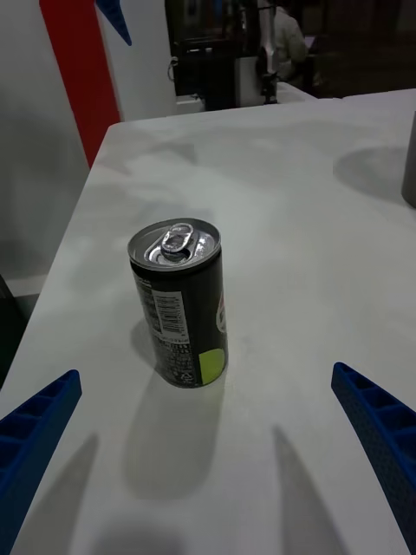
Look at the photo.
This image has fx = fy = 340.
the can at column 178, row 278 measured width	1.8 in
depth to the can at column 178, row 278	6.8 in
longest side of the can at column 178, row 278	4.4 in
